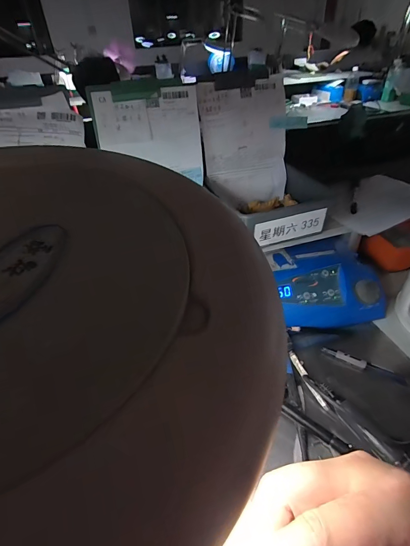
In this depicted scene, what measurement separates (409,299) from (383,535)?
455 millimetres

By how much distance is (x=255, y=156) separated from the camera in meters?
0.538

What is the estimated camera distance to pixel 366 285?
49.5 cm

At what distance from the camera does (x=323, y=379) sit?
43.1cm

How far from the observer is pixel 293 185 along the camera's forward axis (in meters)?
0.523

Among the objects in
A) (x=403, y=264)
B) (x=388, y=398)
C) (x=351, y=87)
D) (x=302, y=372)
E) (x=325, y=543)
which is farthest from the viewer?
(x=351, y=87)

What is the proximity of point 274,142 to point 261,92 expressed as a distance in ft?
0.264

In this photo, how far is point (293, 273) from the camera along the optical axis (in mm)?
500

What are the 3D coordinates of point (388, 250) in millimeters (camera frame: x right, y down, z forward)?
(347, -44, 589)

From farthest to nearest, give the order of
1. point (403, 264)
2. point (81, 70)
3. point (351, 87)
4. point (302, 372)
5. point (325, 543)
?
1. point (351, 87)
2. point (81, 70)
3. point (403, 264)
4. point (302, 372)
5. point (325, 543)

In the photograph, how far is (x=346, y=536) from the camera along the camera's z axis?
0.391ft

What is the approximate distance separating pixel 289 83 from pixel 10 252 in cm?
221.9

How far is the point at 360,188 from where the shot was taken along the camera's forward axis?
591 mm

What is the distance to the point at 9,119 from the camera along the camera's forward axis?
1.334ft

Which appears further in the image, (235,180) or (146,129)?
(235,180)

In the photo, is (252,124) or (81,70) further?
(81,70)

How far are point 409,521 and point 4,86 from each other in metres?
2.092

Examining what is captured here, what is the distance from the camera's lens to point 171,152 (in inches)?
18.26

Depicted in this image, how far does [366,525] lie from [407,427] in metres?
0.431

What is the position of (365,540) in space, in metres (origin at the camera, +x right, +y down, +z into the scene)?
(0.061, 0.102, 0.118)

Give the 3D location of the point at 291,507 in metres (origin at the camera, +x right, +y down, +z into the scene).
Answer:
(0.038, 0.104, 0.138)

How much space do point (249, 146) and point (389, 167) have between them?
5.212 feet

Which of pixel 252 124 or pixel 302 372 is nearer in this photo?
pixel 302 372
